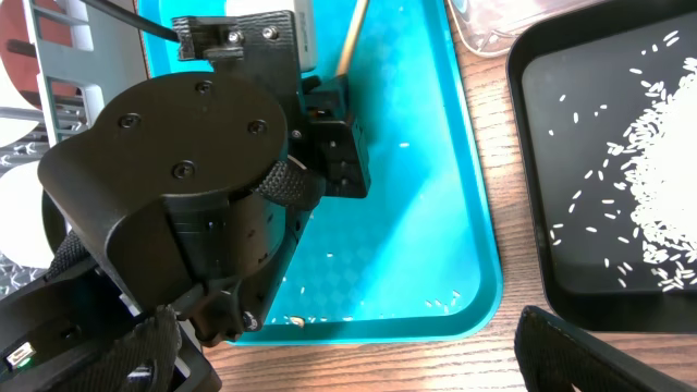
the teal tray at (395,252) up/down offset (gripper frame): 3.7 in down
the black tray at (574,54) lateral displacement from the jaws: 5.9 in right
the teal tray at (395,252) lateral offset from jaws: 1.6 in right
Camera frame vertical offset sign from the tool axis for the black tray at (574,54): up
